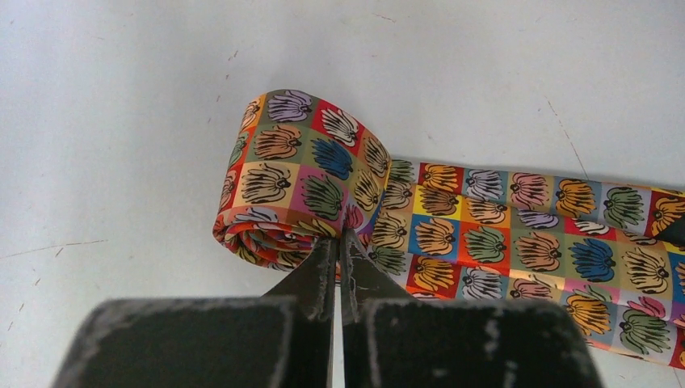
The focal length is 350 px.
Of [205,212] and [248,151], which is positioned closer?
[248,151]

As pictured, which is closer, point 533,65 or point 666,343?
point 666,343

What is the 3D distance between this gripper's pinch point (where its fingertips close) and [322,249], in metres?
0.033

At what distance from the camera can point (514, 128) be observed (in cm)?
18.3

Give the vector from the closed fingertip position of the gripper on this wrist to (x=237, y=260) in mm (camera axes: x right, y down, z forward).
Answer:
(-55, 18, 36)

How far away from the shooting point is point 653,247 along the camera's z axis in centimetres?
15.2

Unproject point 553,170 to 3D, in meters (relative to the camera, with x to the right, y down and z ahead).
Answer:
(0.106, -0.013, 0.175)

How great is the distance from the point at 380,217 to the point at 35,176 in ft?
0.716

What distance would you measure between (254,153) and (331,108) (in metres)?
0.039

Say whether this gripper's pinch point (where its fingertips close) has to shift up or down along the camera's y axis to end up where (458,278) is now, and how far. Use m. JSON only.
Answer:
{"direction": "down", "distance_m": 0.022}

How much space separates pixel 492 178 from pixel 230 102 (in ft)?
0.511

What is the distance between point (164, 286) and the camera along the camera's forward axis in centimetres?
18.7

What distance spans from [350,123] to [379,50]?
0.259 ft

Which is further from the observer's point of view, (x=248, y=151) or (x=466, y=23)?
(x=466, y=23)

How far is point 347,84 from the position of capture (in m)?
0.202

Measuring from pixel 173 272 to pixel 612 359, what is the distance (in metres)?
0.217

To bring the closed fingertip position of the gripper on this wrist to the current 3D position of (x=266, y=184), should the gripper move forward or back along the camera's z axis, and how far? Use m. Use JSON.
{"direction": "back", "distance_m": 0.022}

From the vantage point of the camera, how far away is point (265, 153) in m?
0.133

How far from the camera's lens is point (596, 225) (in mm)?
157

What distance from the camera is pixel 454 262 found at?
0.162 metres

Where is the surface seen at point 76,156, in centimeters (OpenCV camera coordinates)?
(-16.9, -2.4, 21.6)

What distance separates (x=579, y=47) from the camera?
18.9 cm

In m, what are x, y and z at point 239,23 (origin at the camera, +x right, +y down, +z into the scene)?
(-0.069, -0.111, 0.224)

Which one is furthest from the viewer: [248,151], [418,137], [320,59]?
[320,59]

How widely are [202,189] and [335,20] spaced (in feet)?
0.428

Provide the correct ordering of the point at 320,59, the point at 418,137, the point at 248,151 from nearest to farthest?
the point at 248,151 < the point at 418,137 < the point at 320,59

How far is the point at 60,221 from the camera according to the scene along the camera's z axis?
0.206 m
